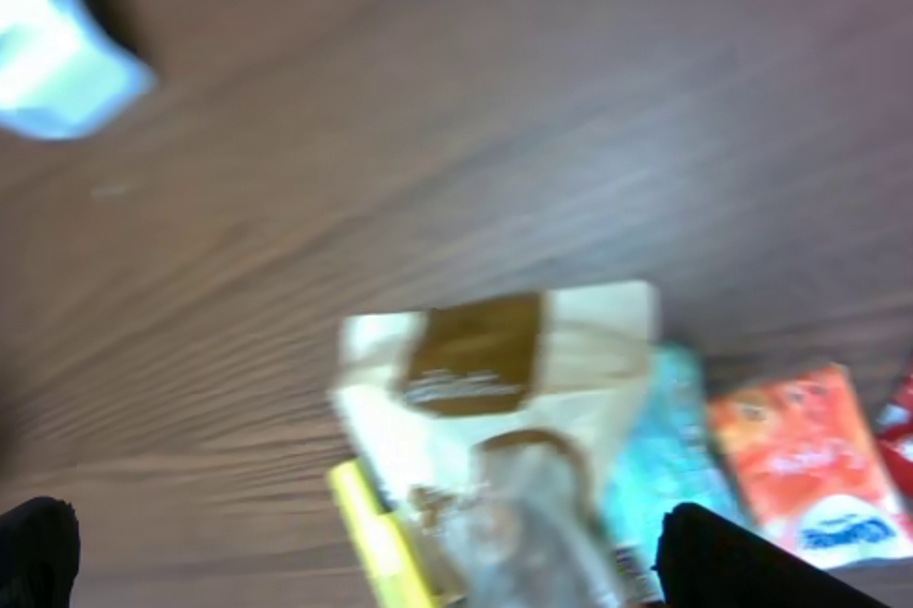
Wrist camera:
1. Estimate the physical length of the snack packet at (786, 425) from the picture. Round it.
7 centimeters
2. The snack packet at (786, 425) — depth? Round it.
24 centimeters
